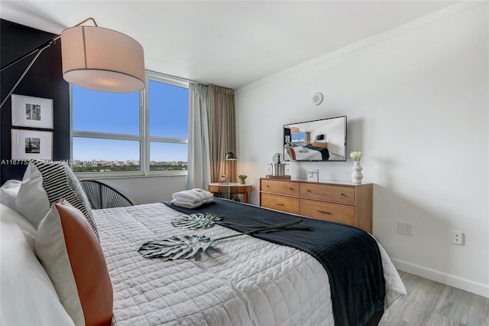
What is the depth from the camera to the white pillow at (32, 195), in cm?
91.5
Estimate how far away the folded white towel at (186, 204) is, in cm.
229.5
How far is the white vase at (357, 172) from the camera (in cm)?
271.7
